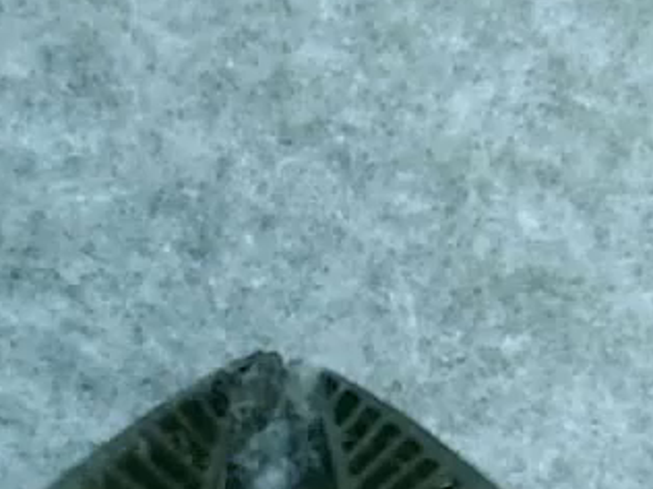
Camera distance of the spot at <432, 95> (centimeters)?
Around 14.0 centimeters.
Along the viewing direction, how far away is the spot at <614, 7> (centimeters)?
It's 14.1 centimeters away.
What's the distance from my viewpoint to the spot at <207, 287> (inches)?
Roughly 5.4 inches.
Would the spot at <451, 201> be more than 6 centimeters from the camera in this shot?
Yes
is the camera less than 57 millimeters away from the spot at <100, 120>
No
